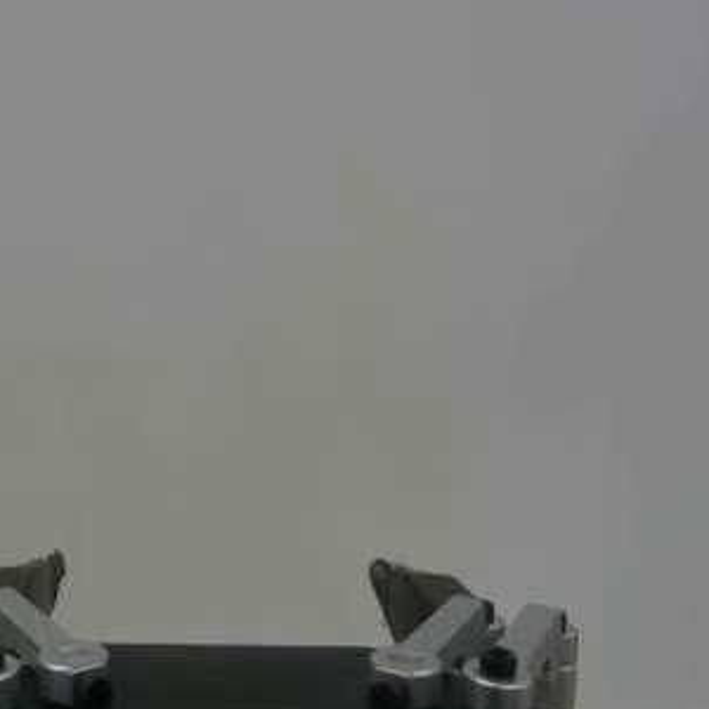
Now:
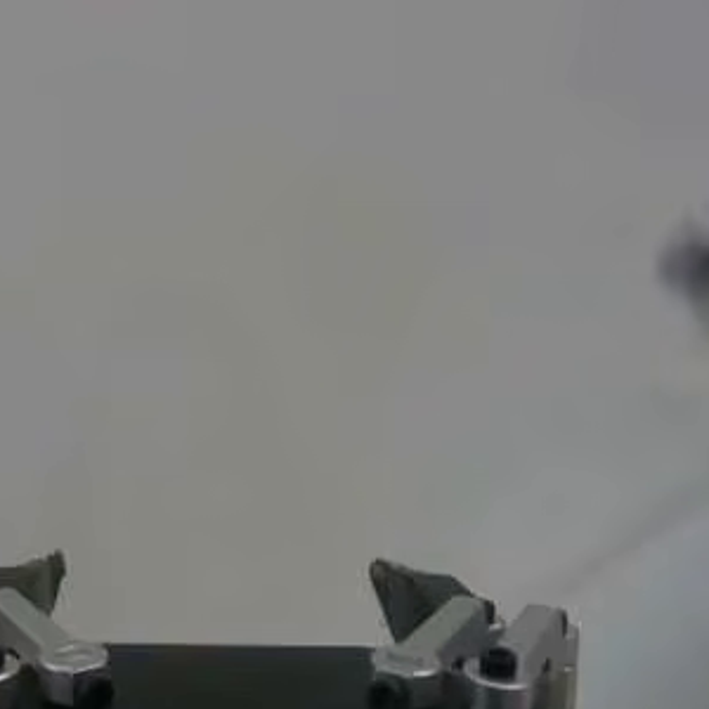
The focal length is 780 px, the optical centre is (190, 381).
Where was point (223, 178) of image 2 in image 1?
[356, 290]
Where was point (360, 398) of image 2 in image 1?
[395, 545]
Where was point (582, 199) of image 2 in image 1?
[682, 455]
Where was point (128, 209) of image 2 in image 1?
[257, 280]
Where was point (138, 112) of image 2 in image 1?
[304, 196]
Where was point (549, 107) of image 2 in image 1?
[688, 357]
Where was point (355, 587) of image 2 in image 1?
out of view
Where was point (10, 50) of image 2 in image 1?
[212, 89]
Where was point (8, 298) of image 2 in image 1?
[112, 313]
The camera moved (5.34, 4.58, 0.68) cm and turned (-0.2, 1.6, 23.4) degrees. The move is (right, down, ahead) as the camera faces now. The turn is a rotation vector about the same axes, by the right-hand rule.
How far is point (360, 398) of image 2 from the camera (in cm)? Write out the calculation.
In image 1: (395, 545)
Lens distortion: small
Corrected for the turn = (395, 545) rotated by (0.2, -1.6, -23.4) degrees = (420, 451)
Shift in x = 420 − 360 = 60 px
Pixels from centre = 420 − 190 = 230 px
Depth = (focal length × move right − pixels from centre × move ahead) / shift = (780 × 5.34 − 230 × 0.68) / 60 = (4165.2 − 156.4) / 60 = 4008.8 / 60 = 66.8 cm
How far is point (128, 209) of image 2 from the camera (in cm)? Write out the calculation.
In image 1: (257, 280)
Lens distortion: small
Corrected for the turn = (257, 280) rotated by (0.2, -1.6, -23.4) degrees = (190, 264)
Shift in x = 190 − 128 = 62 px
Pixels from centre = 190 − 190 = 0 px
Depth = (focal length × move right − pixels from centre × move ahead) / shift = (780 × 5.34 − 0 × 0.68) / 62 = (4165.2 − 0) / 62 = 4165.2 / 62 = 67.2 cm
